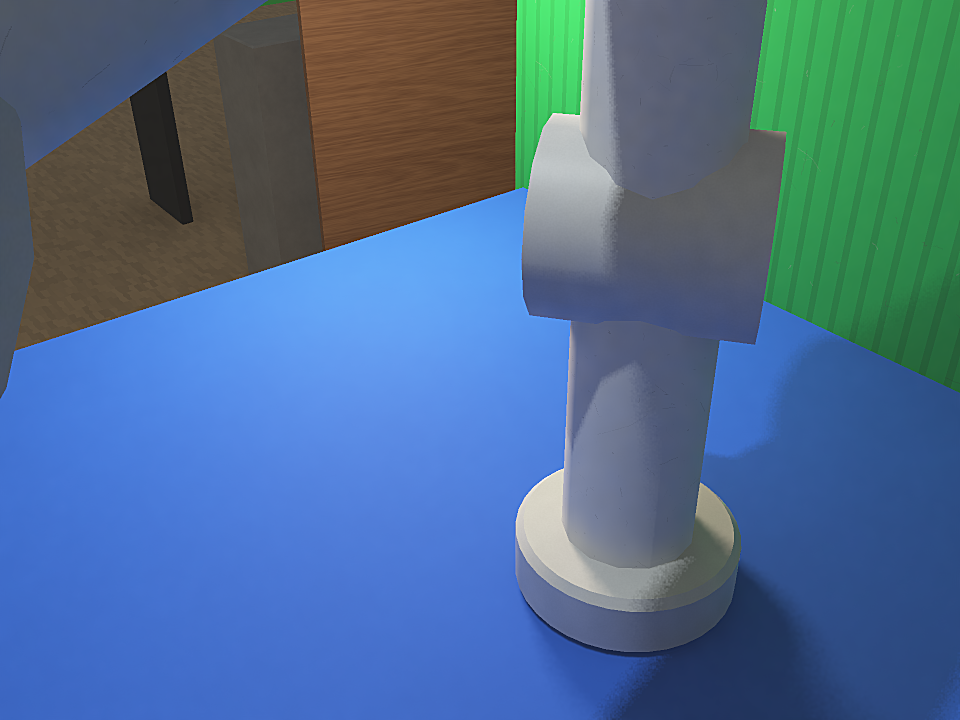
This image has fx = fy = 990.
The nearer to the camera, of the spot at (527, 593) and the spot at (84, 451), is the spot at (527, 593).
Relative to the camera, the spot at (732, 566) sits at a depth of 479 millimeters.
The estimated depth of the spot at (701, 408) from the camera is 437 millimeters.
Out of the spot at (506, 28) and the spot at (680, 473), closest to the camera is the spot at (680, 473).
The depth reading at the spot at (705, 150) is 365 millimeters.
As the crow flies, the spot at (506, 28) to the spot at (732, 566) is 988 millimeters.
